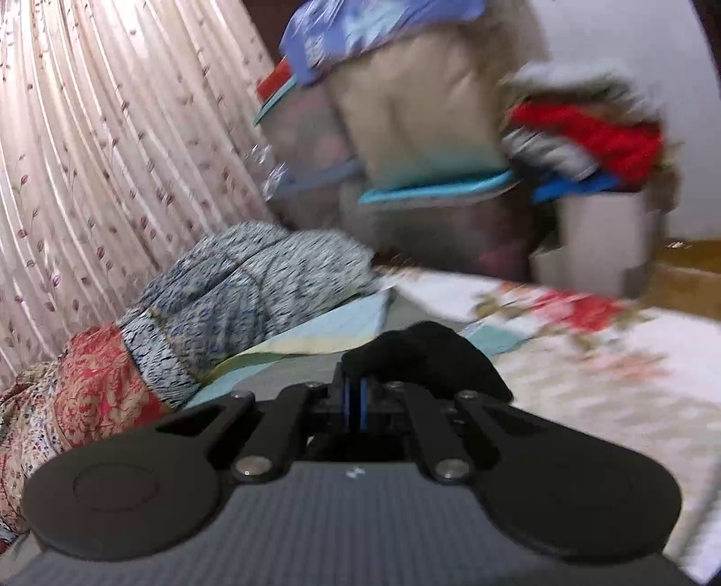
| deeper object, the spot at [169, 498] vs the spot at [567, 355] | The spot at [567, 355]. |
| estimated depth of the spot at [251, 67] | 1.09 metres. |
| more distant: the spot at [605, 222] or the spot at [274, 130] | The spot at [274, 130]. |
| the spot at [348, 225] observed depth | 0.89 metres. |
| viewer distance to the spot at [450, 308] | 0.51 metres. |
